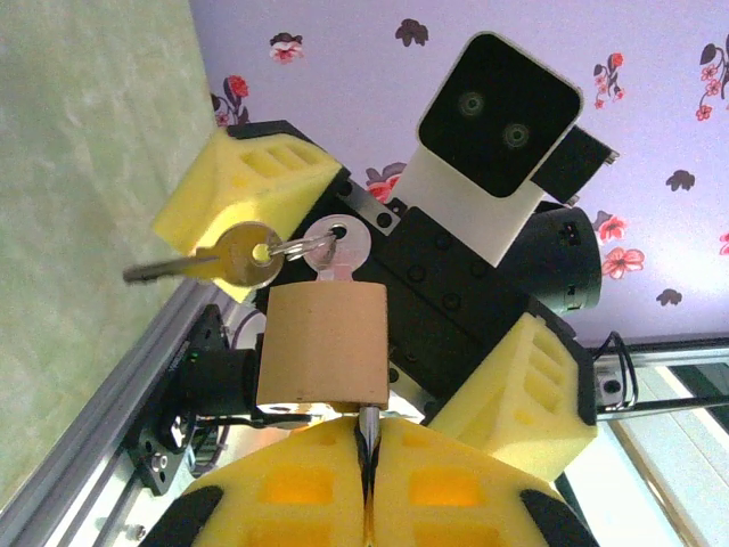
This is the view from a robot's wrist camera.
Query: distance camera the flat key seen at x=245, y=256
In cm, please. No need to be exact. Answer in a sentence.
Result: The flat key seen at x=245, y=256 sits 11 cm from the camera.
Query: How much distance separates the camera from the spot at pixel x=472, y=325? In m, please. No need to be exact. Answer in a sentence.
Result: The depth of the spot at pixel x=472, y=325 is 0.16 m.
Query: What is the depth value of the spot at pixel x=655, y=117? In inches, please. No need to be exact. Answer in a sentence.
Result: The spot at pixel x=655, y=117 lies at roughly 25 in from the camera.
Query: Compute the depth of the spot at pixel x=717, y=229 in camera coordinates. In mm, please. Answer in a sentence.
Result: From where the picture was taken, the spot at pixel x=717, y=229 is about 707 mm away.
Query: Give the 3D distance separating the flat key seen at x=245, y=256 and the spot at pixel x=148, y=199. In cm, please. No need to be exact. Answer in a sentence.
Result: A string stretched from the flat key seen at x=245, y=256 to the spot at pixel x=148, y=199 would measure 33 cm.
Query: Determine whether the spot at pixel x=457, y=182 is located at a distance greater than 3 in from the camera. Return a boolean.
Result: True
